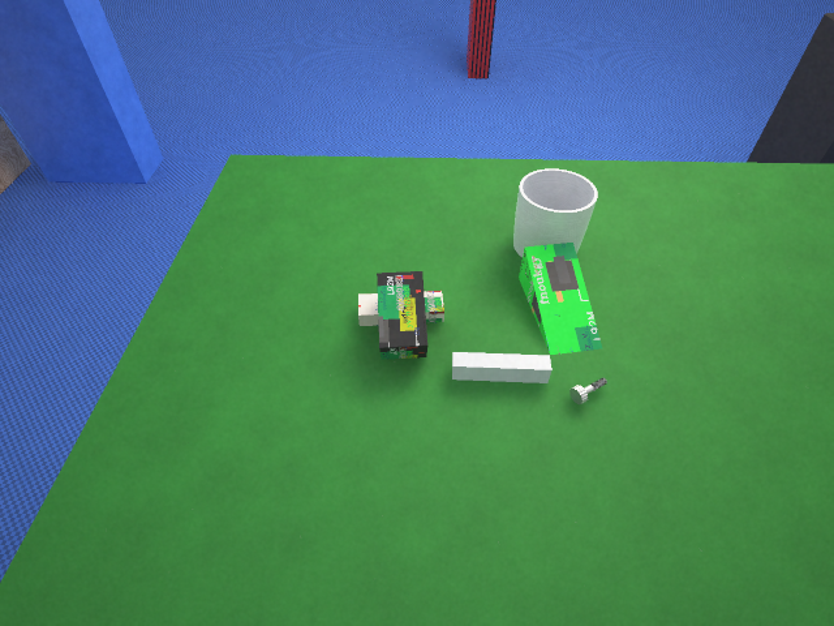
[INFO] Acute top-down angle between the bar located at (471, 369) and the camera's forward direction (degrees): 87 degrees
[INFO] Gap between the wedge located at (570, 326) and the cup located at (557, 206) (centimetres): 1.1 cm
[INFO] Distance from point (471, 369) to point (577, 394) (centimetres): 11.4 cm
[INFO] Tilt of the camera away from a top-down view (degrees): 43 degrees
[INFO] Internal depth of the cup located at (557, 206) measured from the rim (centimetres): 8.8 cm
